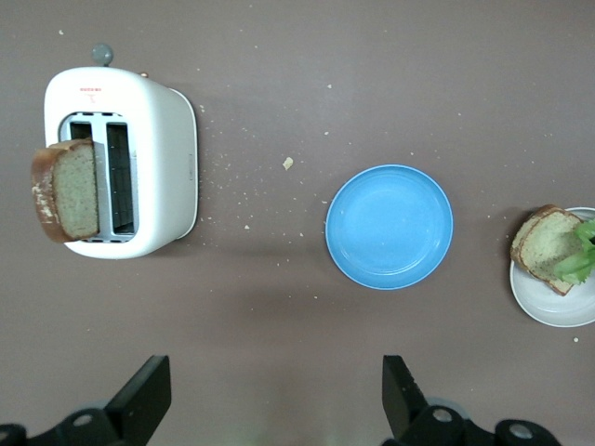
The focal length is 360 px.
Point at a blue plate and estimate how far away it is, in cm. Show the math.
Position in the image: (389, 218)
Edge pixels: (326, 227), (452, 227)
Size in pixels = 452 - 326 = 126 px
True size ≈ 19.6 cm
Depth = focal length · true size / size in pixels = 360 · 19.6 / 126 = 56.0 cm
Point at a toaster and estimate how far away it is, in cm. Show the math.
Position in the image: (139, 121)
Edge pixels: (117, 68), (127, 258)
Size in pixels = √((127 - 117)² + (258 - 68)²) = 190 px
True size ≈ 21.5 cm
Depth = focal length · true size / size in pixels = 360 · 21.5 / 190 = 40.7 cm
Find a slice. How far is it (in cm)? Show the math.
Position in the image: (62, 167)
Edge pixels: (61, 142), (67, 240)
Size in pixels = √((67 - 61)² + (240 - 142)²) = 98 px
True size ≈ 10.1 cm
Depth = focal length · true size / size in pixels = 360 · 10.1 / 98 = 37.1 cm
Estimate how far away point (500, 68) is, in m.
0.538
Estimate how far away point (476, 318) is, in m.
0.609
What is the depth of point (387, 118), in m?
0.552
